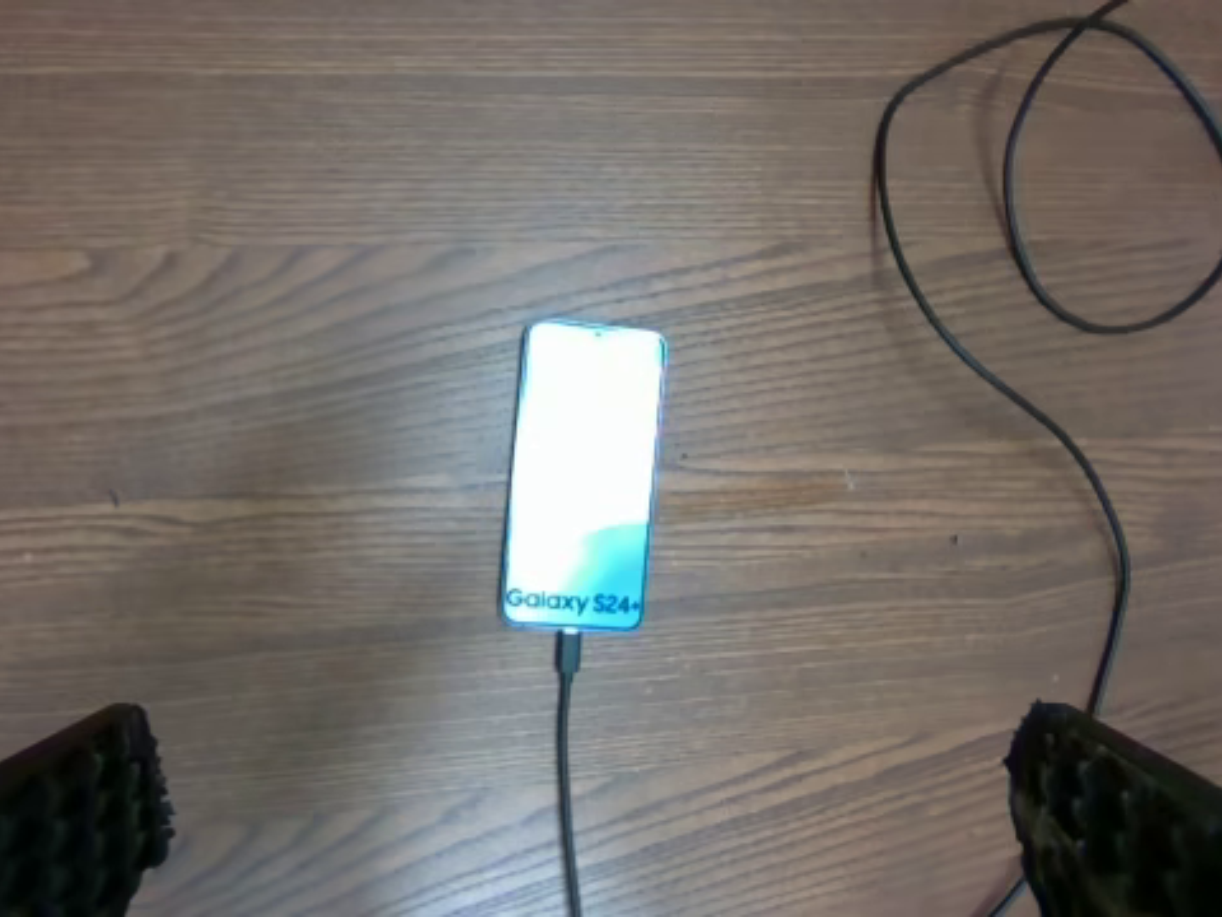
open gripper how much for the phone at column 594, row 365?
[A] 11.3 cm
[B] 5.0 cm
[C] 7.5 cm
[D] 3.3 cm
[C] 7.5 cm
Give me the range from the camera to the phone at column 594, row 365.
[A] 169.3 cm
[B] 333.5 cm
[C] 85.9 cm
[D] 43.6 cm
[D] 43.6 cm
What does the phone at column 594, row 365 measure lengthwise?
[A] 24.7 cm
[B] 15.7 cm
[B] 15.7 cm
